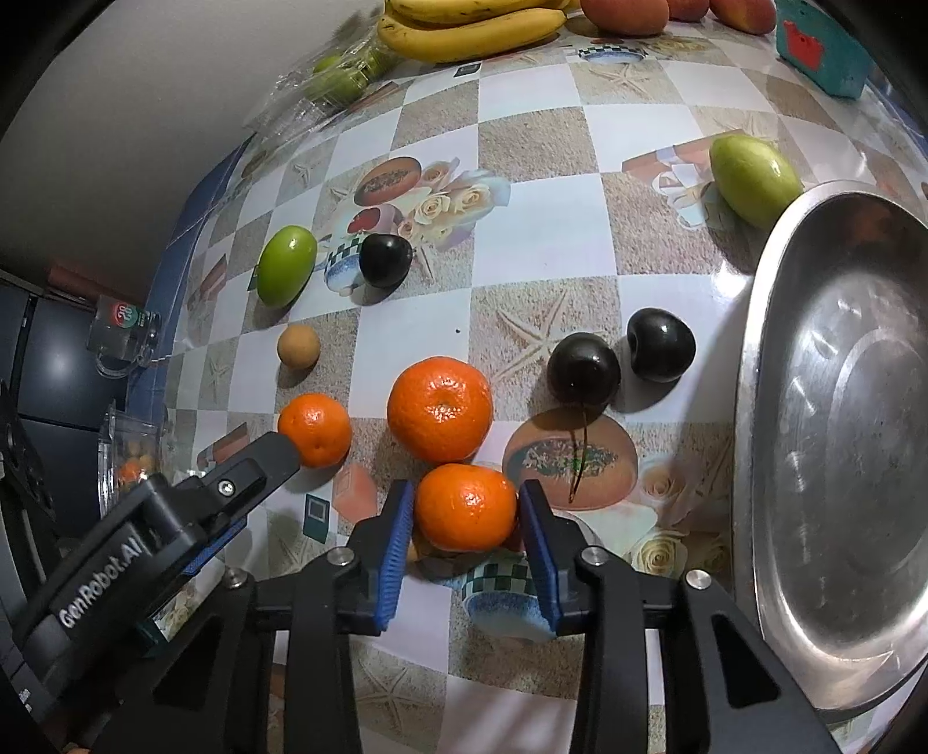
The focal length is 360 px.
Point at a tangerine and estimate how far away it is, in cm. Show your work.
Position in the image: (439, 406)
Edges: (421, 459), (459, 361)
Span in the image = √((459 - 421)² + (459 - 361)²) = 105 px
Physical span ≈ 3.8 cm
Depth = focal length · physical span / span in the image = 360 · 3.8 / 105 = 13.0 cm
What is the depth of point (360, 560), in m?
0.075
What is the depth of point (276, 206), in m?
0.260
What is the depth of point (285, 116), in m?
0.288
